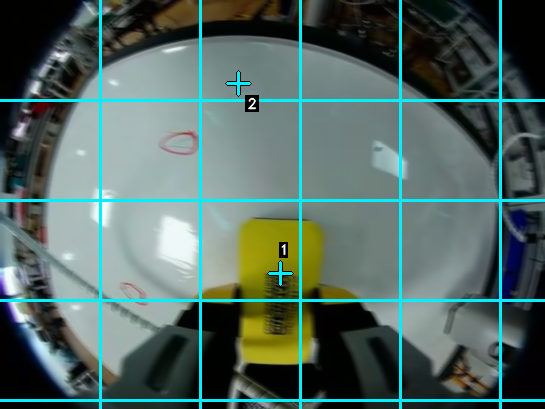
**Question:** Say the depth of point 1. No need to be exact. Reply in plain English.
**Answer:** I'd say 10 cm.

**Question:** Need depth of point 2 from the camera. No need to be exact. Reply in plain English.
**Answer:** Somewhere near 13 cm.

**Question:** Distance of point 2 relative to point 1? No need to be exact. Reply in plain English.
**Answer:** That's roughly 16 cm.

